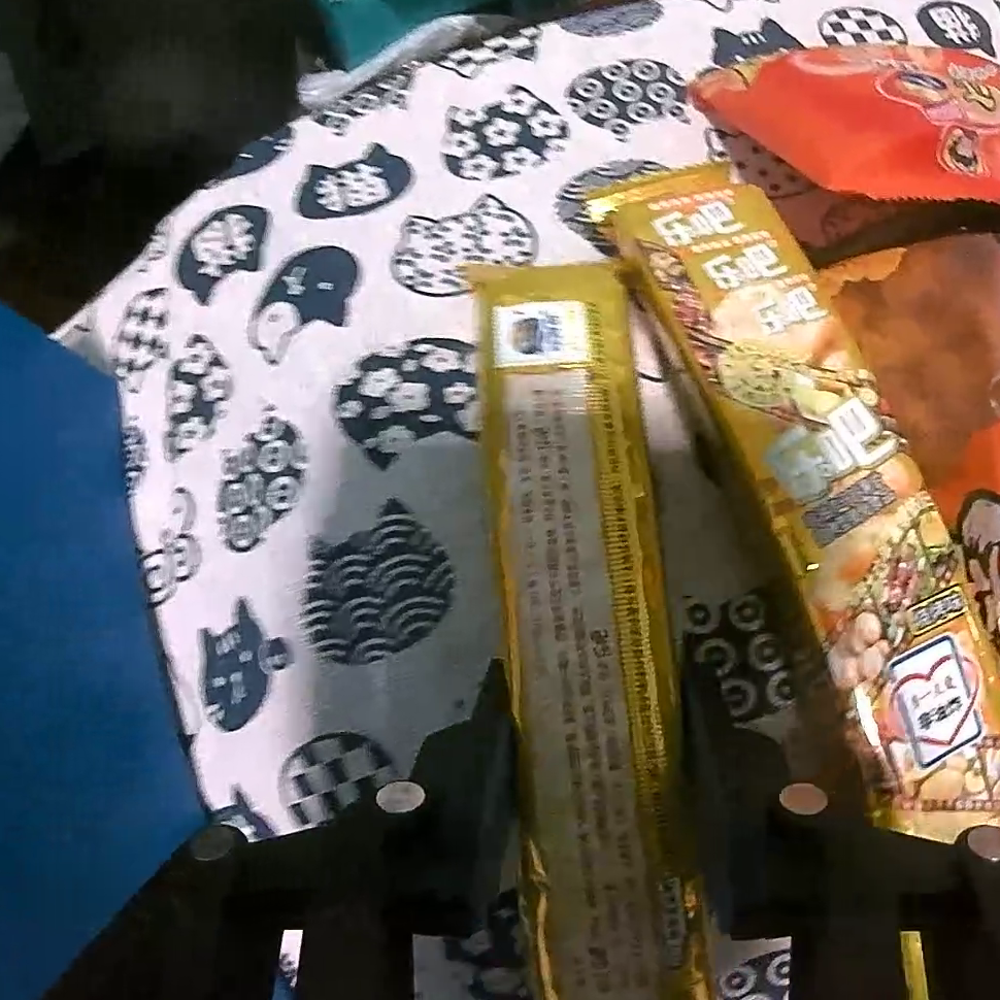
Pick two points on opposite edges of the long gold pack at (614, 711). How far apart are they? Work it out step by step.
Physical size ~ 2.9 cm
Endpoints: (515, 721), (679, 706)
Size in the image = sqrt((679 - 515)**2 + (721 - 706)**2) = 165 px
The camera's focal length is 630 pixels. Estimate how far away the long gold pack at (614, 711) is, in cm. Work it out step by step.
Depth = focal length * physical size / size in the image = 630 * 2.9 / 165 = 11.1 cm
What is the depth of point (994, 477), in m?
0.11
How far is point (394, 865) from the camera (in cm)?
6.8
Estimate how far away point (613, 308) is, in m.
0.13
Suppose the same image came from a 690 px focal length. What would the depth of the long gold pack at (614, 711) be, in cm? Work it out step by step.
Depth = focal length * physical size / size in the image = 690 * 2.9 / 165 = 12.1 cm
